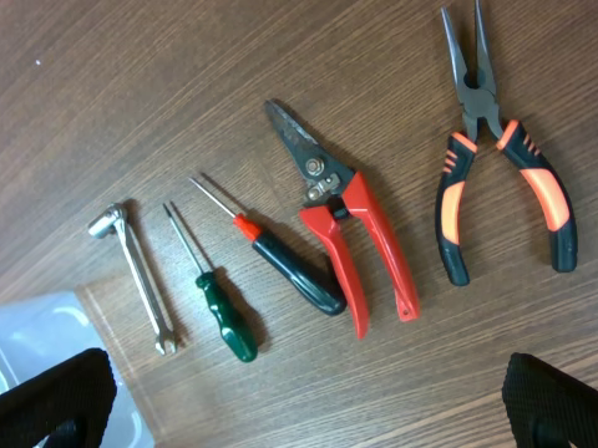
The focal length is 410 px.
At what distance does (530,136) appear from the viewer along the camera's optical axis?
0.759 feet

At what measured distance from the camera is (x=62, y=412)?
0.255ft

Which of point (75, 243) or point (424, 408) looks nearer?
point (424, 408)

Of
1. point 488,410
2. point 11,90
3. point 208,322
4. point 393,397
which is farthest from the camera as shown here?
point 11,90

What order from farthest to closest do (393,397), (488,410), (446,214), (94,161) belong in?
(94,161) > (393,397) > (488,410) > (446,214)

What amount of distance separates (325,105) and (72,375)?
0.750ft

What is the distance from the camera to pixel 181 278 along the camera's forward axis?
327 millimetres

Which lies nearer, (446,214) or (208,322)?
(446,214)

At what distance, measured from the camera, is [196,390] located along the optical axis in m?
0.334

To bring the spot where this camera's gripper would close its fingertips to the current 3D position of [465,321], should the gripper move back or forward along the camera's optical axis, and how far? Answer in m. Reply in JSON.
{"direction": "forward", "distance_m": 0.160}

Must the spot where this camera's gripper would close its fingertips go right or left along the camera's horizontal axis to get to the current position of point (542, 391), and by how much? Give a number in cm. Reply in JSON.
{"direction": "right", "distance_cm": 4.6}

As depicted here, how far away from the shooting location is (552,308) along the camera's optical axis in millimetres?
237

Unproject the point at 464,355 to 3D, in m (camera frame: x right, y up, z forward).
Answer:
(0.107, -0.085, 0.258)

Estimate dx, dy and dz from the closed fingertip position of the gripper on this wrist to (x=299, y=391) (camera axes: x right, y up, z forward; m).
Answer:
(-0.002, -0.091, 0.207)

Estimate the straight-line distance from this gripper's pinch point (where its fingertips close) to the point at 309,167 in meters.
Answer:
0.188

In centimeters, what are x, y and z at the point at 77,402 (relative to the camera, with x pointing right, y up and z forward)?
(-4.5, -3.6, 8.2)

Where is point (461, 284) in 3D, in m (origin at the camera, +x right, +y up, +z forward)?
(0.099, -0.037, 0.242)

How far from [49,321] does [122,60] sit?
0.245 meters

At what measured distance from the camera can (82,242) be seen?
359mm

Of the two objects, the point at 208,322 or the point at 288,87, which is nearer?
the point at 288,87

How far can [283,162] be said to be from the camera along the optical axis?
0.938 ft

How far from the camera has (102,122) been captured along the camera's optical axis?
336 mm

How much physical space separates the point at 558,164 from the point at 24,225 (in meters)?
0.436

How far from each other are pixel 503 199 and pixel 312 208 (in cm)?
11.9

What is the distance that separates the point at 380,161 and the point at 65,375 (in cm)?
22.0

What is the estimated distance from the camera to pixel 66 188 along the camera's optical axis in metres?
0.358

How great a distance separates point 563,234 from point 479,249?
47mm
